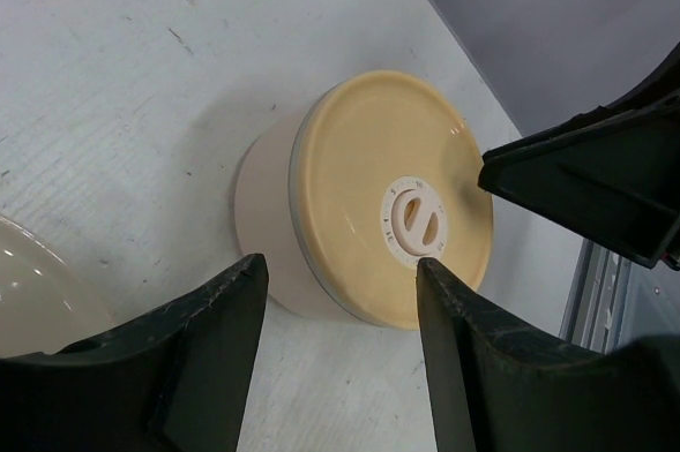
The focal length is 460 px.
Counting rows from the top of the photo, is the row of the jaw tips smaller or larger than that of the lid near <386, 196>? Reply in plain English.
The row number is larger for the jaw tips.
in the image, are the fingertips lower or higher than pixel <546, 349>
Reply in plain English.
In the image, the fingertips appear higher than pixel <546, 349>.
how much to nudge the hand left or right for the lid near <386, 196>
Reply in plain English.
The arm's lateral step to align the jaws with the lid near <386, 196> is 1.8 cm to the right.
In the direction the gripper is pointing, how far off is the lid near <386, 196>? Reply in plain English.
Along where the gripper points, the separation between its tips and the lid near <386, 196> is 4.8 cm.
